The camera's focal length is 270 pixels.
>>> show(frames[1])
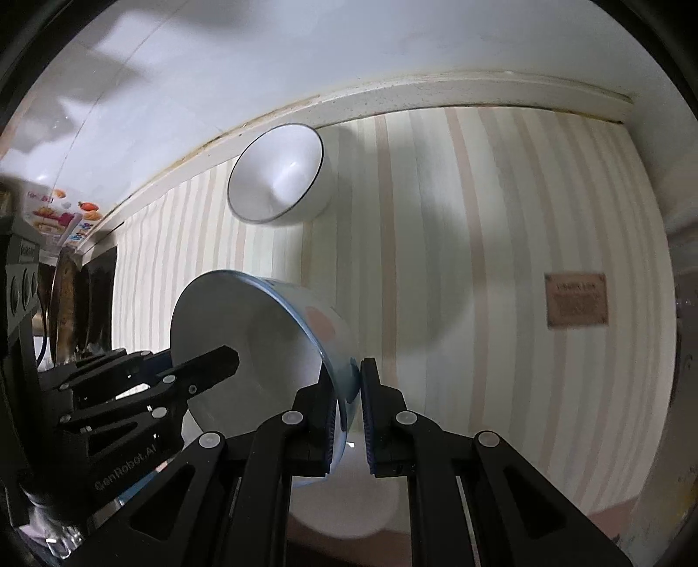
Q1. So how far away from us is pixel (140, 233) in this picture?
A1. 40.9 cm, roughly.

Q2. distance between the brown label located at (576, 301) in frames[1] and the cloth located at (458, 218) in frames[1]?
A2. Estimated: 12.9 cm.

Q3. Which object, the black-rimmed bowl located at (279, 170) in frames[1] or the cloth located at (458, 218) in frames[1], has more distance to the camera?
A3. The black-rimmed bowl is further away.

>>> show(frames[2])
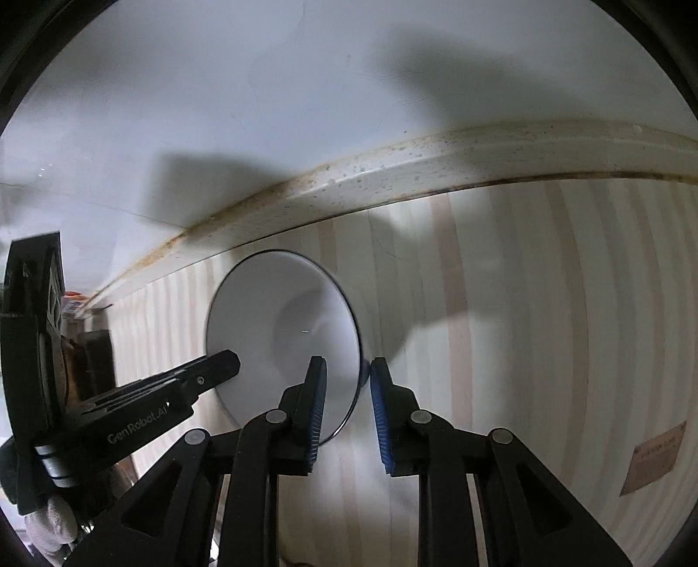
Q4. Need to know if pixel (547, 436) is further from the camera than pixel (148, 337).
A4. nope

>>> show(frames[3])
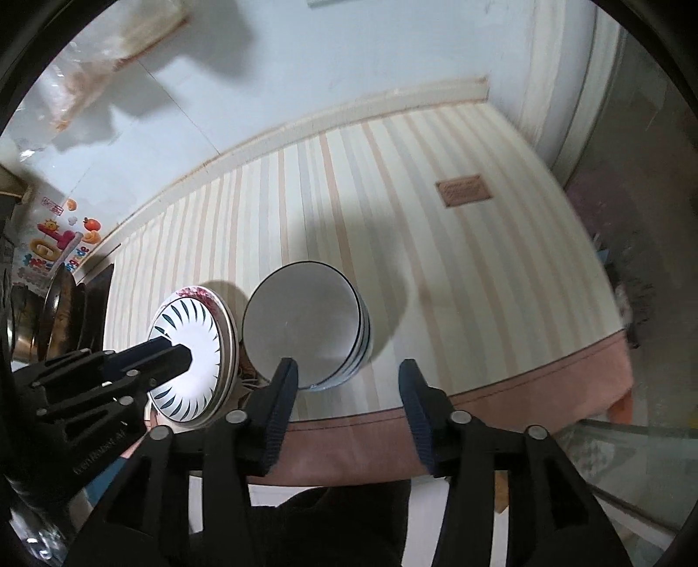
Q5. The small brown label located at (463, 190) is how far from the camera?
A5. Estimated at 32.3 cm.

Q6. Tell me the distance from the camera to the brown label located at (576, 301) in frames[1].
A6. Estimated at 16.8 cm.

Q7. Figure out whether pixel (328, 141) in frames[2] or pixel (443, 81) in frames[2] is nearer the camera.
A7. The nearer one is pixel (443, 81) in frames[2].

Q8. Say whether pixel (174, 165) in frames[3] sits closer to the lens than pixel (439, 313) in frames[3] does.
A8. nope

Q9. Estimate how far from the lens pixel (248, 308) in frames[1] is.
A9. That's 16.1 cm.

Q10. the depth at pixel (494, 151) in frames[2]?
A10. Somewhere near 11.0 cm.

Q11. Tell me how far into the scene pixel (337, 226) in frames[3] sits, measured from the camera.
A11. I'd estimate 35.4 cm.

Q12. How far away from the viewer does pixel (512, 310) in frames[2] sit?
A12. 13.1 cm, roughly.

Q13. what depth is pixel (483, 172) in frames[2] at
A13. Estimated at 13.0 cm.

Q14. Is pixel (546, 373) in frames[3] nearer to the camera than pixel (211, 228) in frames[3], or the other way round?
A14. Going with pixel (546, 373) in frames[3].

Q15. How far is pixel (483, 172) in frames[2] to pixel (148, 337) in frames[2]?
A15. That's roughly 42.2 cm.

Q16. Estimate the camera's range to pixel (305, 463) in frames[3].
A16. 27.3 cm from the camera.

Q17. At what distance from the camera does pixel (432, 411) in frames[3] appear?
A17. About 8.1 cm from the camera.

